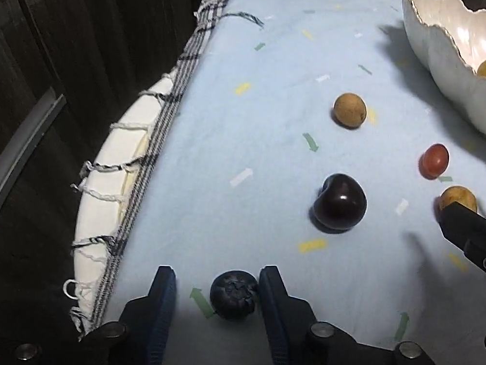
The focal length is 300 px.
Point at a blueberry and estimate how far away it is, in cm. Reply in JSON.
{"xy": [234, 296], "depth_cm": 12.0}
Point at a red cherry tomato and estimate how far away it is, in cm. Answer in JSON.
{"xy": [434, 161], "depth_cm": 15.4}
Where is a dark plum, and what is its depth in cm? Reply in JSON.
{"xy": [338, 204], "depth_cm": 13.4}
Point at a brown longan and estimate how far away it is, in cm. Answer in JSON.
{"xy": [349, 110], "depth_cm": 17.2}
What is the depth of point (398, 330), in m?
0.114
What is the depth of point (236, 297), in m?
0.120
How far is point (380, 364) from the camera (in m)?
0.065
